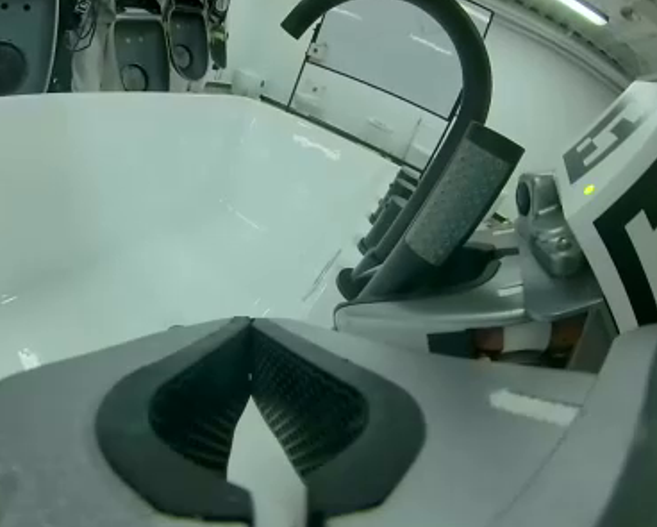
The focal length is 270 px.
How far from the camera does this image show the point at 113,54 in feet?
2.050

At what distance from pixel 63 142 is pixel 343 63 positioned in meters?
1.942

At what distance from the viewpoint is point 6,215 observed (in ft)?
0.976

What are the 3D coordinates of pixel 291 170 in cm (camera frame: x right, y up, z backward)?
(-12.7, 34.4, -96.3)

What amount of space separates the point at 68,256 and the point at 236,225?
23.81 inches

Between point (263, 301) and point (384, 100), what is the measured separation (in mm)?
3373

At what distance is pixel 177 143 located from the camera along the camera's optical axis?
0.666 meters

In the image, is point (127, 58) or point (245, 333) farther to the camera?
point (127, 58)

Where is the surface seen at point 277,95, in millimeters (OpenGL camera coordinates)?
(-674, 2565, -3569)

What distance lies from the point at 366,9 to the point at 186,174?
1.834 metres

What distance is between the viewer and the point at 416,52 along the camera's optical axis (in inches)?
61.92

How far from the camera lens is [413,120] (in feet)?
10.676

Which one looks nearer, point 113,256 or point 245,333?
point 245,333

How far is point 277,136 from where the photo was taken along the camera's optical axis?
0.921m

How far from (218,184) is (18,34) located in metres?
0.851

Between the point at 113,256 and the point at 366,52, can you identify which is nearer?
the point at 113,256

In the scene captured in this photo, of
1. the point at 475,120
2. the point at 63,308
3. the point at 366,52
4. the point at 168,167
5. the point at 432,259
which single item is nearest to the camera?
the point at 432,259

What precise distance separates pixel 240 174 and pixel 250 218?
0.189 meters

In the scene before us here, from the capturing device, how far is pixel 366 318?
145 mm

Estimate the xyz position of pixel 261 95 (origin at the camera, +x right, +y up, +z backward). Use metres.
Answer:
(-0.946, 2.624, -3.594)

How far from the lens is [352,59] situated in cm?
165.6

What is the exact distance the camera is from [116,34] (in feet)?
1.924

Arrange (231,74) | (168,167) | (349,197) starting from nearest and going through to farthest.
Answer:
1. (168,167)
2. (349,197)
3. (231,74)
